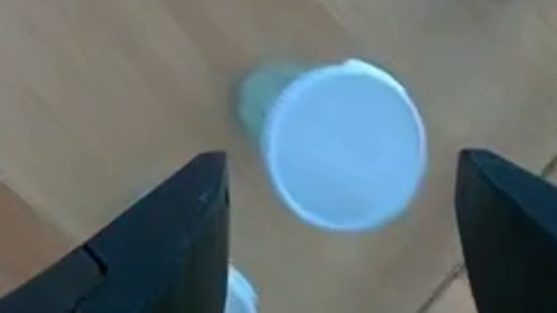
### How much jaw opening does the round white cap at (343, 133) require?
2.6 cm

